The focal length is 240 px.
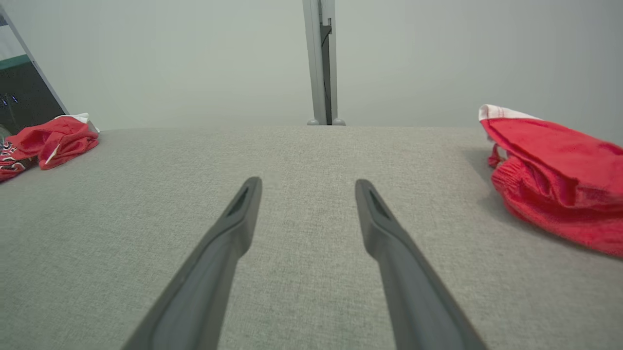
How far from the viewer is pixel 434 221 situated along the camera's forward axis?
209 millimetres

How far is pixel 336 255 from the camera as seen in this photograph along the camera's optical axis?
19.1cm

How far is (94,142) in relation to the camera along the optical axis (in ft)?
1.467

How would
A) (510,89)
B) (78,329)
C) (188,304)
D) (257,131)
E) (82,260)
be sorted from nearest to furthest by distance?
(188,304), (78,329), (82,260), (257,131), (510,89)

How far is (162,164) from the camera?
1.115 ft

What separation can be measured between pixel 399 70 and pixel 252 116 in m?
0.444

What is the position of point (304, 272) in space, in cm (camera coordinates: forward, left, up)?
(18.3, 0.4, -7.8)

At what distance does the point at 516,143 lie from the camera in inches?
8.49

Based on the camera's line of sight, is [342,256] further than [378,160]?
No

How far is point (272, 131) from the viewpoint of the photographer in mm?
414

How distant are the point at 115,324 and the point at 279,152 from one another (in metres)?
0.241

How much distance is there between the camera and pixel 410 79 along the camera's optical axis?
60.0 cm

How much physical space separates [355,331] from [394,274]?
0.109 metres

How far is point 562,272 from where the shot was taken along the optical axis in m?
0.160

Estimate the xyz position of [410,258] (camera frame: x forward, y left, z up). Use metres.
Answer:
(0.069, -0.030, -0.025)

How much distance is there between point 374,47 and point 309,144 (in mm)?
380

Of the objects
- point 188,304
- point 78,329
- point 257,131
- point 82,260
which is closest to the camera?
point 188,304

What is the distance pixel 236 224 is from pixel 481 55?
0.682 meters

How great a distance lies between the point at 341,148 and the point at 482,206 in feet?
0.575

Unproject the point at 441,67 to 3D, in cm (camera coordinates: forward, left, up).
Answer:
(56.7, -32.0, 25.4)

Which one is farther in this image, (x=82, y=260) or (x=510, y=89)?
(x=510, y=89)

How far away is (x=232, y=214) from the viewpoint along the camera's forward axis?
85mm

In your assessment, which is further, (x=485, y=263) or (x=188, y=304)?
(x=485, y=263)
